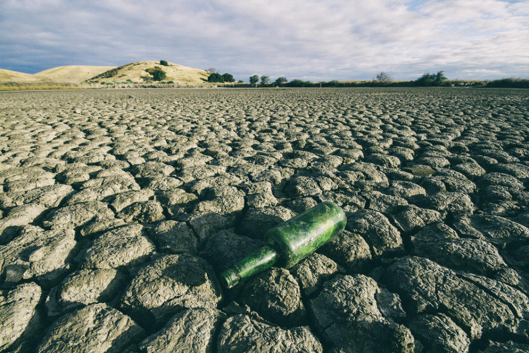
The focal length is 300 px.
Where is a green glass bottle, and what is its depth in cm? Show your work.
Position in the image: (290, 242)
Endpoints: (221, 282), (343, 210)
Apparent size = sqrt((343 - 221)**2 + (282 - 210)**2) = 142 px
Real size ~ 26.0 cm
Distance from the camera = focal length * real size / apparent size = 300 * 26.0 / 142 = 54.9 cm
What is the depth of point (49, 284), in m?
0.555
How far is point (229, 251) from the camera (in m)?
0.628
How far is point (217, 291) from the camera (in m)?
0.553
